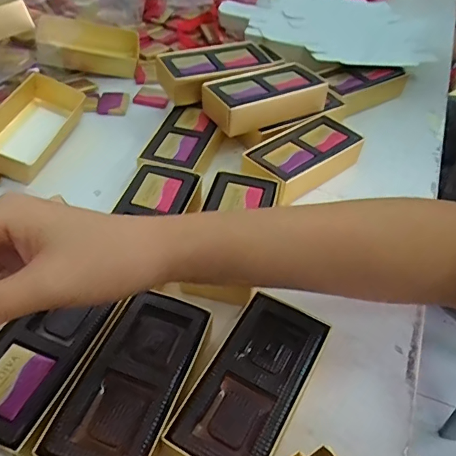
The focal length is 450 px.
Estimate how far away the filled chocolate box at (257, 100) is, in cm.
45.0
